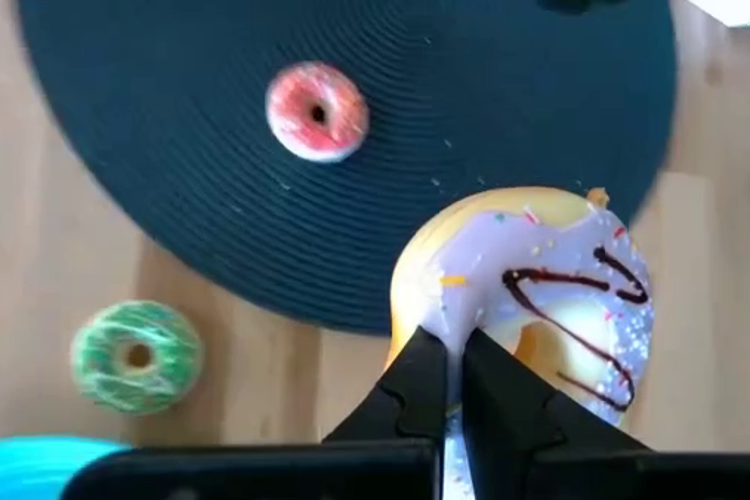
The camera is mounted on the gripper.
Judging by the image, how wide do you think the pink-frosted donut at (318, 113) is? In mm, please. That'd be about 53 millimeters.
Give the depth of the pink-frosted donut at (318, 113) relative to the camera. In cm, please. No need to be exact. Roughly 25 centimeters from the viewpoint.
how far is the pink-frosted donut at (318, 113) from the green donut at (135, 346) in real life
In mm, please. 145 millimeters or so.
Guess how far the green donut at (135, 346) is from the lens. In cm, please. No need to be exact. Maybe 22 centimeters.
